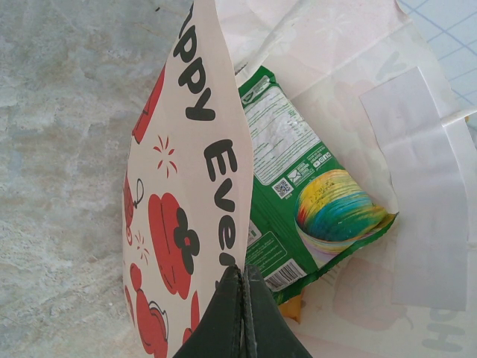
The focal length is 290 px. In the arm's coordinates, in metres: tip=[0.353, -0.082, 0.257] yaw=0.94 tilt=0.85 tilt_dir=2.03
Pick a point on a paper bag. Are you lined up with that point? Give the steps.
Paper bag: pixel (330, 51)
Spot straight below the gripper: (209, 275)
Offset right in the image ≈ 0.078 m
Offset up in the image ≈ 0.131 m
Image right, in the arm's axes = (cos(yaw), sin(yaw)) = (cos(0.94), sin(0.94)) = (0.590, 0.808)
Image up, in the arm's axes = (-sin(yaw), cos(yaw)) = (-0.808, 0.590)
Move = offset right · image right + offset up · image up = 0.078 · (0.590, 0.808) + 0.131 · (-0.808, 0.590) = (-0.060, 0.140) m
Target = tip + move = (0.353, -0.082) + (-0.060, 0.140) = (0.293, 0.058) m
Length of the move = √((-0.060)² + 0.140²) = 0.152 m
Lined up (within 0.02 m)? 0.152 ≥ 0.02, so no
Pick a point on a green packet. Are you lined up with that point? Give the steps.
Green packet: pixel (311, 215)
Spot straight below the gripper: (209, 275)
Offset right in the image ≈ 0.094 m
Offset up in the image ≈ 0.034 m
Image right, in the arm's axes = (cos(yaw), sin(yaw)) = (cos(0.94), sin(0.94)) = (0.590, 0.808)
Image up, in the arm's axes = (-sin(yaw), cos(yaw)) = (-0.808, 0.590)
Move = offset right · image right + offset up · image up = 0.094 · (0.590, 0.808) + 0.034 · (-0.808, 0.590) = (0.028, 0.096) m
Target = tip + move = (0.353, -0.082) + (0.028, 0.096) = (0.381, 0.014) m
Length of the move = √(0.028² + 0.096²) = 0.100 m
Lined up (within 0.02 m)? 0.100 ≥ 0.02, so no
